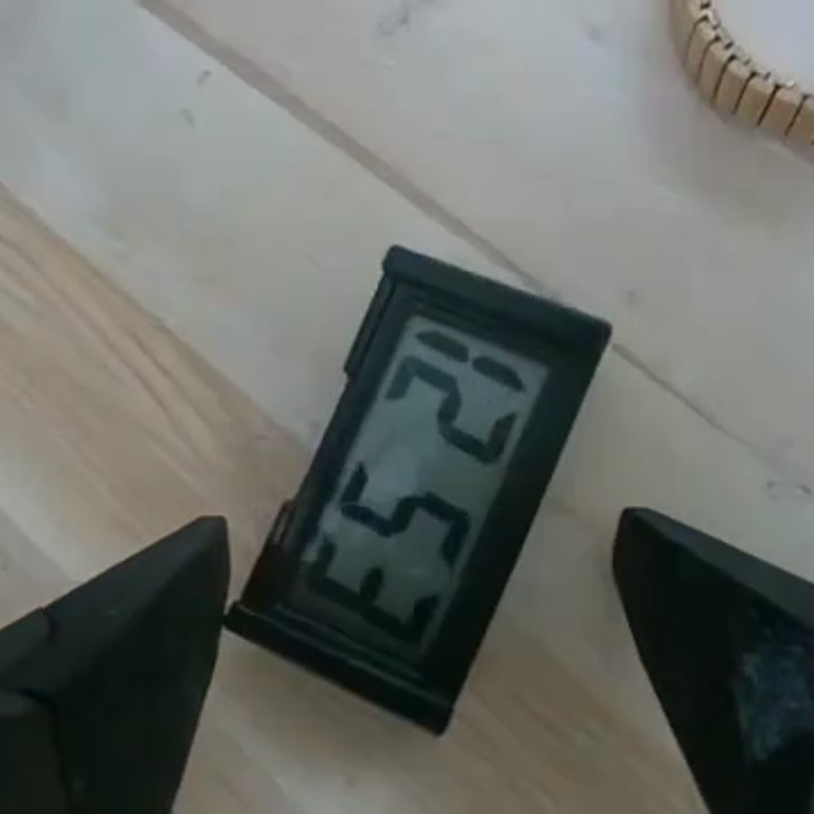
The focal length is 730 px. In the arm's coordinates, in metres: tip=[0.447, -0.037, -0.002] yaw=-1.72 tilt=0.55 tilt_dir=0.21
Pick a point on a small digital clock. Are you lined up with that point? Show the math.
Small digital clock: at (423, 489)
Where the gripper would land: (431, 541)
Offset right in the picture: about -0.001 m
Offset up in the picture: about 0.008 m
Picture right, in the arm's axes = (cos(yaw), sin(yaw)) = (cos(-1.72), sin(-1.72)) = (-0.149, -0.989)
Picture up, in the arm's axes = (-sin(yaw), cos(yaw)) = (0.989, -0.149)
Move = offset right * picture right + offset up * picture up = -0.001 * (-0.149, -0.989) + 0.008 * (0.989, -0.149) = (0.008, 0.000) m
Goal = tip + move = (0.447, -0.037) + (0.008, 0.000) = (0.455, -0.037) m
Length of the move = sqrt(0.008^2 + 0.000^2) = 0.008 m
Lined up (within 0.02 m)? 0.008 < 0.02, so yes
